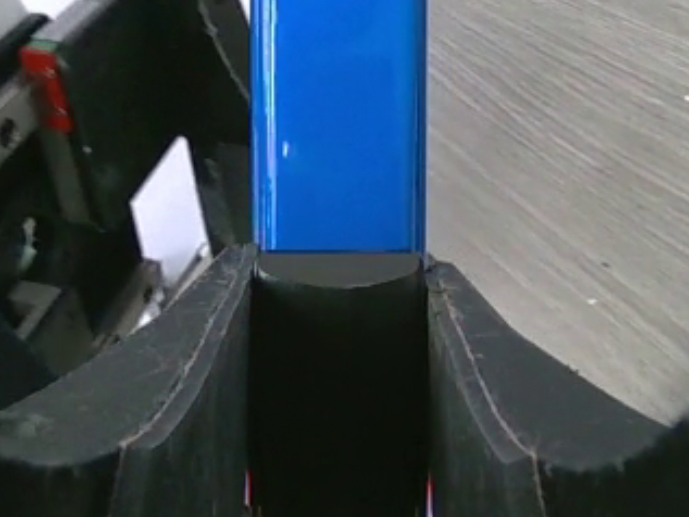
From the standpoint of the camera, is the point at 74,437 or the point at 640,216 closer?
the point at 74,437

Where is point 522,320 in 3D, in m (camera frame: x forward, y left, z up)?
(0.403, -0.084, -0.028)

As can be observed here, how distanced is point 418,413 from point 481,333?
28 millimetres

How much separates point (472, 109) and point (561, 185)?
0.082 m

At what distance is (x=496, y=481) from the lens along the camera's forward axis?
0.079 metres

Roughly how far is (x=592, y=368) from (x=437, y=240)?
4.66 inches

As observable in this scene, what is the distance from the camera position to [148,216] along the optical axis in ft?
2.045

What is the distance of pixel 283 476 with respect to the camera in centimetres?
13.6

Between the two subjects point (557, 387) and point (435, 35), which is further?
point (435, 35)

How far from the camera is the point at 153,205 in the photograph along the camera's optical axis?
621 millimetres

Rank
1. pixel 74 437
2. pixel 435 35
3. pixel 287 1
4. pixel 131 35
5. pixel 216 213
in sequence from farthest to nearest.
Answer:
pixel 435 35 > pixel 216 213 > pixel 131 35 > pixel 287 1 > pixel 74 437

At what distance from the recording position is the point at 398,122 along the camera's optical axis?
12.8 centimetres

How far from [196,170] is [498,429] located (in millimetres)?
168

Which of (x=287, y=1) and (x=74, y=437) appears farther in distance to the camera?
(x=287, y=1)

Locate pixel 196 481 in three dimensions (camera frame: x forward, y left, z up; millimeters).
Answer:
(98, 16, -25)

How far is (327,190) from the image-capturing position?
130 mm

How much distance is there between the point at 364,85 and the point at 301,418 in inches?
2.03

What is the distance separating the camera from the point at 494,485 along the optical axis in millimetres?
80

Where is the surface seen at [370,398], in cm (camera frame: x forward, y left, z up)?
(13.1, -0.4, -2.1)

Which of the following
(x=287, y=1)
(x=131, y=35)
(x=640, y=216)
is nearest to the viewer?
(x=287, y=1)

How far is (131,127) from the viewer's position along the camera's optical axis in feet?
0.671

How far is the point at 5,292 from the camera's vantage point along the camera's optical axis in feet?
0.612

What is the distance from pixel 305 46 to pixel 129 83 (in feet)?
0.287
